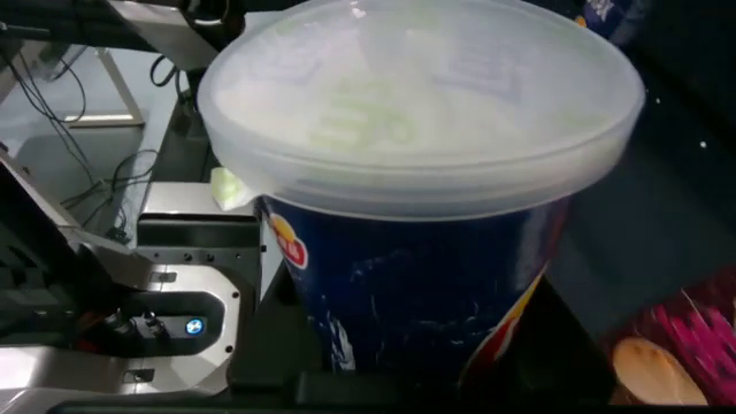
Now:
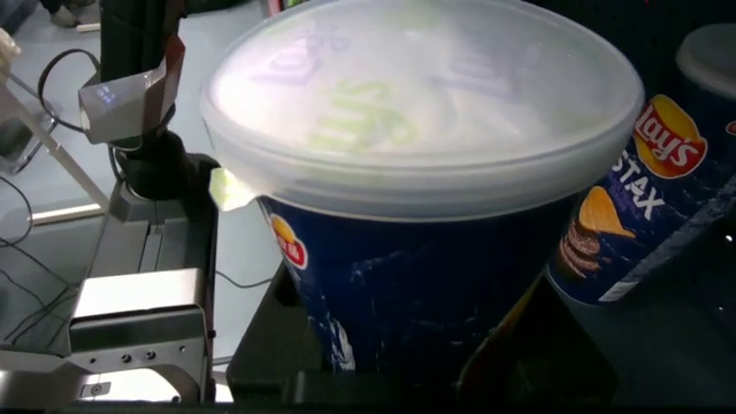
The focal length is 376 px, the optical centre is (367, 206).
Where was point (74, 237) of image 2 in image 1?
[109, 142]
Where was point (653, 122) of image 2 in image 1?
out of view
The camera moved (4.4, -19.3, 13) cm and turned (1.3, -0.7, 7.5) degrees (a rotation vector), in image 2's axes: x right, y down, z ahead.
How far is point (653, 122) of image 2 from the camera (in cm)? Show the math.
Same point in image 1: out of view, so can't triangulate
Depth ≈ 21.7 cm
